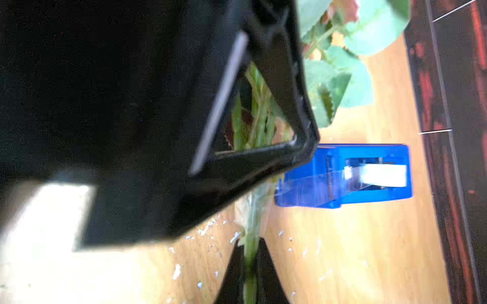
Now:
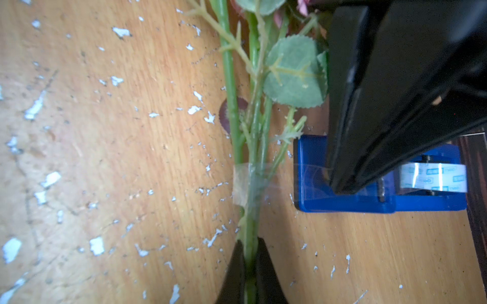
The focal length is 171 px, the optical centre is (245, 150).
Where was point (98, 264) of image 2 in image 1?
[120, 251]
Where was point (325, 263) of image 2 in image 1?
[298, 246]
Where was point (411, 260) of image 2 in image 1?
[376, 242]
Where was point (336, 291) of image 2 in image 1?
[308, 268]
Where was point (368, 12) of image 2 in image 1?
moved
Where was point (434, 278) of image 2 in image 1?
[397, 256]
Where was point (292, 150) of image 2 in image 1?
hidden
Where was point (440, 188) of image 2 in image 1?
[385, 186]
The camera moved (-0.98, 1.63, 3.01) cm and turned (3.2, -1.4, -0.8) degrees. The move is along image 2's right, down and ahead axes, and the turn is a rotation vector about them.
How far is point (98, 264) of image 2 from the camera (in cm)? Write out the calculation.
Match in image 1: (120, 251)
Lens distortion: small, but non-square pixels can throw off triangulation
Depth: about 8.8 cm
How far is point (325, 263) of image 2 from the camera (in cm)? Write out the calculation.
Match in image 1: (298, 246)
Lens distortion: small, but non-square pixels can throw off triangulation
Depth: about 15.9 cm
